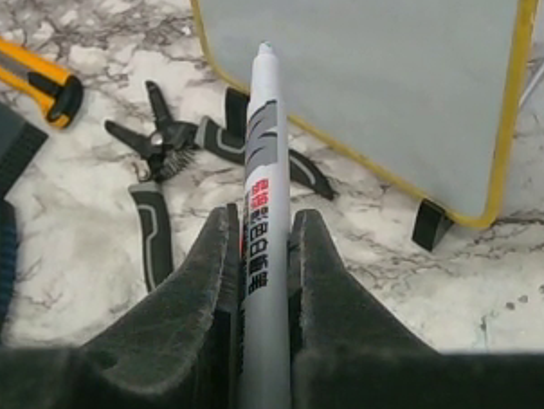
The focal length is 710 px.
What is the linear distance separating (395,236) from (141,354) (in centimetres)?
32.4

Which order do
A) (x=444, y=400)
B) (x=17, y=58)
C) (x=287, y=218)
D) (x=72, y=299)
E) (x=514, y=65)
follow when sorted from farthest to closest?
(x=17, y=58), (x=72, y=299), (x=514, y=65), (x=287, y=218), (x=444, y=400)

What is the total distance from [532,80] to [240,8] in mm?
169

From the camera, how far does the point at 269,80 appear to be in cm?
18.3

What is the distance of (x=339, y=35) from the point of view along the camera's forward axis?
33.2cm

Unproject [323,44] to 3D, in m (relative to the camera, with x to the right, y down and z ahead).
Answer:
(0.026, -0.080, 0.346)

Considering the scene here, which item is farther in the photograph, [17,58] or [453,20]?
[17,58]

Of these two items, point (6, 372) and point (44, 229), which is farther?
point (44, 229)

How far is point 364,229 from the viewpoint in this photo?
15.86 inches

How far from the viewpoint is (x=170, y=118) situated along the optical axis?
0.475m

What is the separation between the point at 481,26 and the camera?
10.34 inches

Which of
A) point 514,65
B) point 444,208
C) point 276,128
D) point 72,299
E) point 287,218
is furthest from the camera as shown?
point 72,299

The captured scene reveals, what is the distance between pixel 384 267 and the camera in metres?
0.391

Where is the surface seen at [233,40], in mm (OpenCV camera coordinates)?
(-23, -96, 408)

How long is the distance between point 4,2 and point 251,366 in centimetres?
56.2

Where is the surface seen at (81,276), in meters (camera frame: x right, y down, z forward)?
(-0.122, 0.045, 0.466)

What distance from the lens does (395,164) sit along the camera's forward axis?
0.371 metres

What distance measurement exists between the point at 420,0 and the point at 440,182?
10.6 cm

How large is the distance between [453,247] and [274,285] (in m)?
0.276

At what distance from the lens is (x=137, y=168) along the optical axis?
47.5cm

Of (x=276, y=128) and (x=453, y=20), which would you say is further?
(x=453, y=20)

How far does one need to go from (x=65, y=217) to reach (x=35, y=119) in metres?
0.089

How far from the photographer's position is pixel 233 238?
130mm
